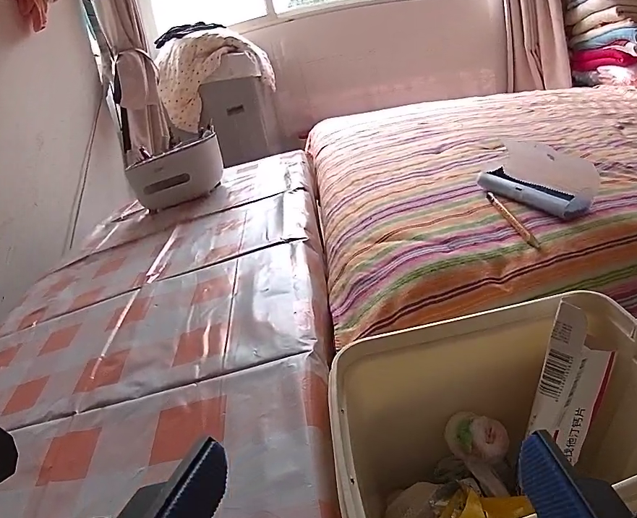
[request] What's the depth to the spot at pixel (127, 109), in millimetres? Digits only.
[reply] 1725
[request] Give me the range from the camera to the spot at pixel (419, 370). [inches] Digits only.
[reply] 12.1
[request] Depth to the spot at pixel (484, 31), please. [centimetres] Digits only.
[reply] 256.1
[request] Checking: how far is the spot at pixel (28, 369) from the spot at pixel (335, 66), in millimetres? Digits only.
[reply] 2635
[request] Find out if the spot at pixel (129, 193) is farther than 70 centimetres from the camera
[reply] Yep
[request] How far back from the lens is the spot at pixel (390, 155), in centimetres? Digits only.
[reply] 85.2
